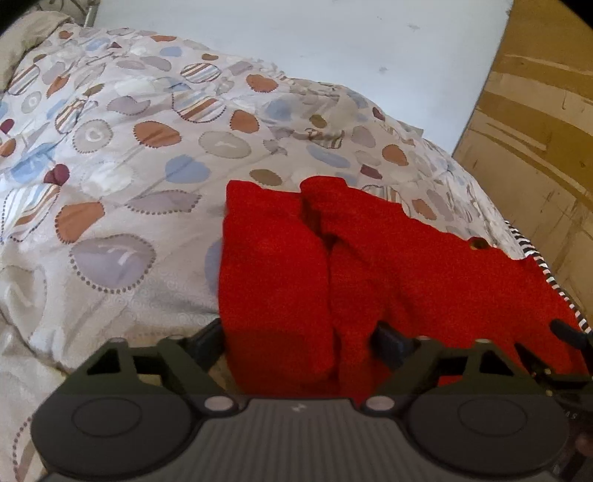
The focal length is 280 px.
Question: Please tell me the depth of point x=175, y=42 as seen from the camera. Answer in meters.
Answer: 0.436

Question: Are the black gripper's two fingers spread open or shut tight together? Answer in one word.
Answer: Open

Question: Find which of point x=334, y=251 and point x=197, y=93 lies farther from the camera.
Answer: point x=197, y=93

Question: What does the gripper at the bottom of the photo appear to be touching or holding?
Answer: Red cloth

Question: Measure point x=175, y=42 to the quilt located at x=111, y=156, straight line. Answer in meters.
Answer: 0.442

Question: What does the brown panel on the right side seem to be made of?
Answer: Cardboard

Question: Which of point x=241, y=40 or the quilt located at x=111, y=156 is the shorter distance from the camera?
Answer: quilt located at x=111, y=156

